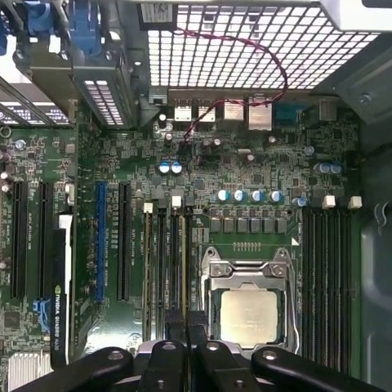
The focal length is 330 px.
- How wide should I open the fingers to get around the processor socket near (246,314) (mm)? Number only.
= 43
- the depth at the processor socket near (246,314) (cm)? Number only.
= 24.5
